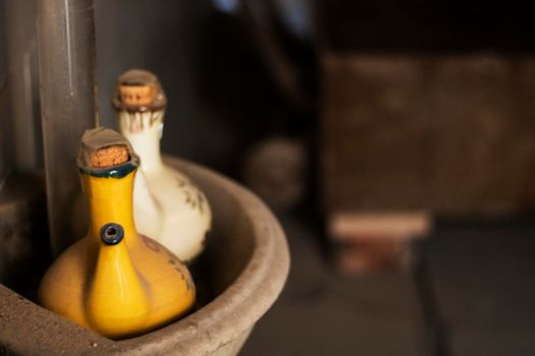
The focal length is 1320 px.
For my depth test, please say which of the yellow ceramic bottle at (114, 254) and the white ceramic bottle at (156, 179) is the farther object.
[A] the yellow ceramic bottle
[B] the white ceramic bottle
[B]
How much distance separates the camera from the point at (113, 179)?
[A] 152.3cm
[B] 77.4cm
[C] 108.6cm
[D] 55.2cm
[C]
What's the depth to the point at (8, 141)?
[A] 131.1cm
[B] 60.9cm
[A]
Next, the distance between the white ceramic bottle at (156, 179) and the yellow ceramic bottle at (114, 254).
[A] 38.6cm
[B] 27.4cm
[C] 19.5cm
[C]
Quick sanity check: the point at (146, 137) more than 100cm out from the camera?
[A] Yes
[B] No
[A]
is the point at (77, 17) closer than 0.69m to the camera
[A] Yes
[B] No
[B]
